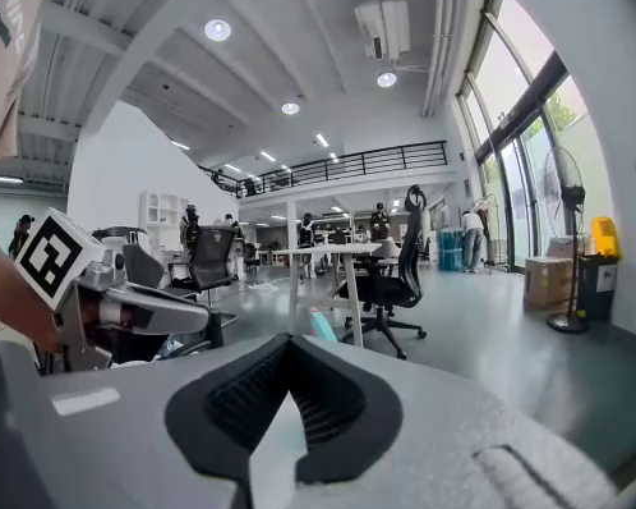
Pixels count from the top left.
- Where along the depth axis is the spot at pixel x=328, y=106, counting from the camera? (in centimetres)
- Looks like 566.4 cm.
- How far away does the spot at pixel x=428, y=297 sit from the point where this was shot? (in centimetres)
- I'd estimate 246.2 cm.
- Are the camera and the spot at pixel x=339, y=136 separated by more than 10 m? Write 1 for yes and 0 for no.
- 0
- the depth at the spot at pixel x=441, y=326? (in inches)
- Somewhere near 62.2 in.
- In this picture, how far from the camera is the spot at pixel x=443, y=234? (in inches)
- I'd say 172.1 in.
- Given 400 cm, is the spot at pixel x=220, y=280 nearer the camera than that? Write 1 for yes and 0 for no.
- 1
